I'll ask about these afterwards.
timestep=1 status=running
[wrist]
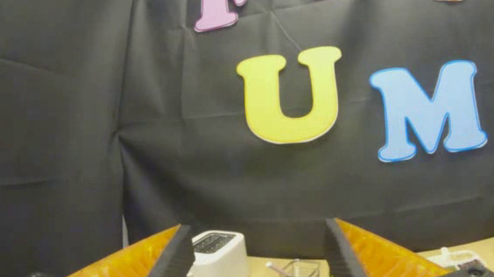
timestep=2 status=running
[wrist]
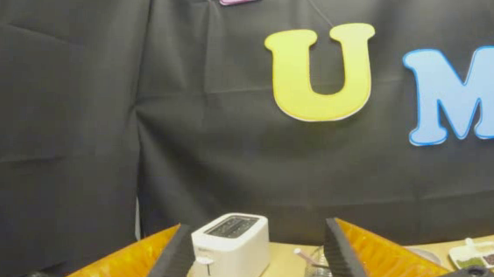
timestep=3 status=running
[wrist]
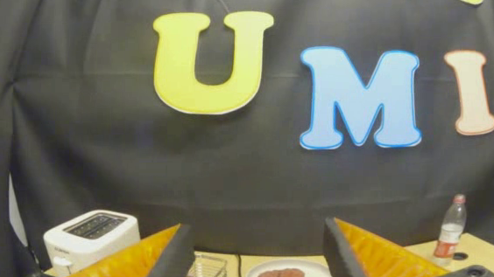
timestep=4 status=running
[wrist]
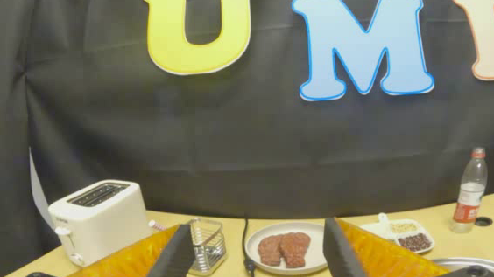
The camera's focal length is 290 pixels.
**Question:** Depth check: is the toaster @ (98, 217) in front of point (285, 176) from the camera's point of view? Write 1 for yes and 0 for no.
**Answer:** 1

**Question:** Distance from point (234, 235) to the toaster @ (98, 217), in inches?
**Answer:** 14.1 inches

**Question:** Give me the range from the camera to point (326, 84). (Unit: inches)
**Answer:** 28.1 inches

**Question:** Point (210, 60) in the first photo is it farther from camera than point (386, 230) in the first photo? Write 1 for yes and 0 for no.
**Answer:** 1

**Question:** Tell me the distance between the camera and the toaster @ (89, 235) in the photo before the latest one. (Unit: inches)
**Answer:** 18.5 inches

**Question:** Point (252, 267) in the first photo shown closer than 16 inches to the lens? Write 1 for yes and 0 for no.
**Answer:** 0

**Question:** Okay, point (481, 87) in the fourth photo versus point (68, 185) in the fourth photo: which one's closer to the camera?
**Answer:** point (481, 87) in the fourth photo

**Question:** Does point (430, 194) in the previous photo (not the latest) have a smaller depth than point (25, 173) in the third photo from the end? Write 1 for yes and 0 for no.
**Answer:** 0

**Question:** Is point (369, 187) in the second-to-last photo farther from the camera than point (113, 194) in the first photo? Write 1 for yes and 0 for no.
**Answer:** 0

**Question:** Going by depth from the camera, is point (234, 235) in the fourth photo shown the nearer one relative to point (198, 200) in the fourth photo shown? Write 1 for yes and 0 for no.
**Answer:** 1

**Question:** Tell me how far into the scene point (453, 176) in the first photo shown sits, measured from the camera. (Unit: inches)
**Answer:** 28.6 inches

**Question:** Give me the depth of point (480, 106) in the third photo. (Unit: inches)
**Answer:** 29.0 inches

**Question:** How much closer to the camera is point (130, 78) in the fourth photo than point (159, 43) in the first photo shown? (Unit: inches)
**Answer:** 13.5 inches

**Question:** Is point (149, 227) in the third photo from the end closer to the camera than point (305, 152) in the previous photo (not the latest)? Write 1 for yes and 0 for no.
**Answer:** 0

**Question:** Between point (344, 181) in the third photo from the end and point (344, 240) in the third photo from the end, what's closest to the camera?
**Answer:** point (344, 240) in the third photo from the end

